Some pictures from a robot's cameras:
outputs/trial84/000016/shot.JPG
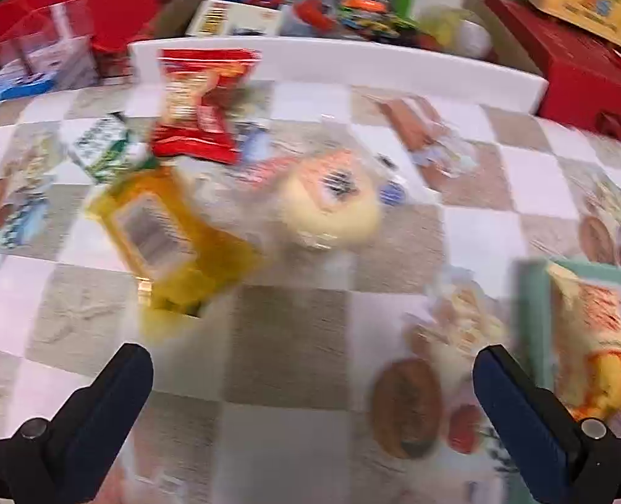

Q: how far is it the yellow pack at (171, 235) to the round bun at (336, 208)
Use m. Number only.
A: 0.080
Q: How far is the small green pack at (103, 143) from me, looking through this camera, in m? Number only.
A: 0.229
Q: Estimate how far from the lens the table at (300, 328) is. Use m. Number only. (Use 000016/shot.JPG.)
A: 0.196
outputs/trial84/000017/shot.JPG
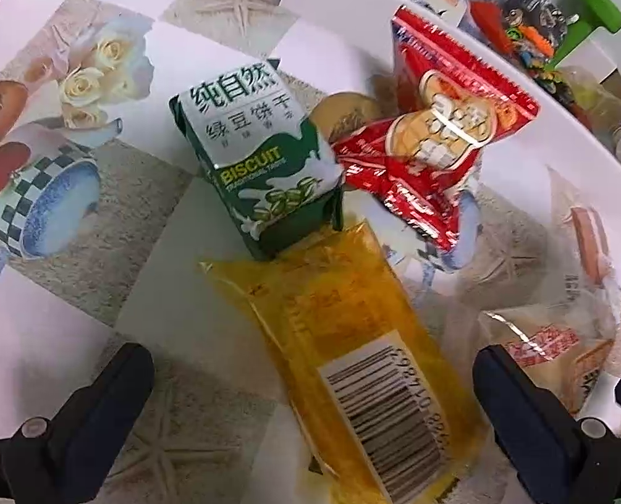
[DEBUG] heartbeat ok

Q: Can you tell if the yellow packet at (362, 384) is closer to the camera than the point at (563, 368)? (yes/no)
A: Yes
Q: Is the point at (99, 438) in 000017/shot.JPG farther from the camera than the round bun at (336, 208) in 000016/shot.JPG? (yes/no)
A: No
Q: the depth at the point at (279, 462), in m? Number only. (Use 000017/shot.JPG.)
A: 0.118
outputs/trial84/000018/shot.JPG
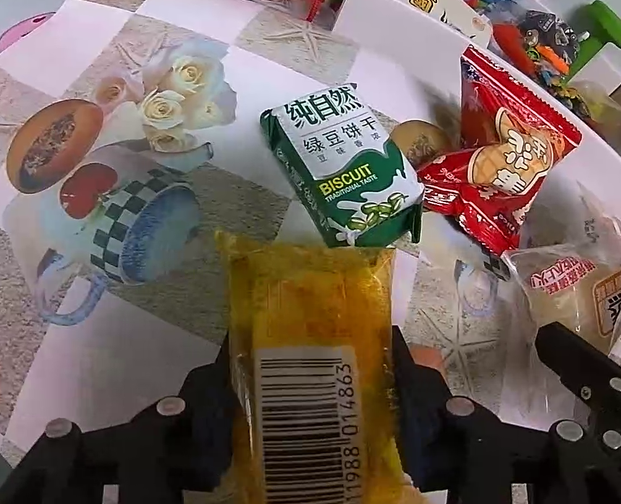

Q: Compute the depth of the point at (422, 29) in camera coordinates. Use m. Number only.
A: 0.209
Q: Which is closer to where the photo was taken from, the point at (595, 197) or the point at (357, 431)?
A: point at (357, 431)
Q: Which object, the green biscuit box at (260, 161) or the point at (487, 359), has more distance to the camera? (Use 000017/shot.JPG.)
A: green biscuit box at (260, 161)
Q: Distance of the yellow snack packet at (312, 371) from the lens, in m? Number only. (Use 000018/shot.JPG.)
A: 0.104
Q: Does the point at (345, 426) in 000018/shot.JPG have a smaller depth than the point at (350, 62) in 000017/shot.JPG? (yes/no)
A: Yes
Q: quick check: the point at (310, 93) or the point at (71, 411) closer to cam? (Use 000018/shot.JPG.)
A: point at (71, 411)
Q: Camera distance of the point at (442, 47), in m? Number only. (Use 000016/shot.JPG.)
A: 0.397
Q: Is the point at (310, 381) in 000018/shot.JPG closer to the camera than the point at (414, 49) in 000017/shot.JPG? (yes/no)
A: Yes
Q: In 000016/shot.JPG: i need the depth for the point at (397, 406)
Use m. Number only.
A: 0.175
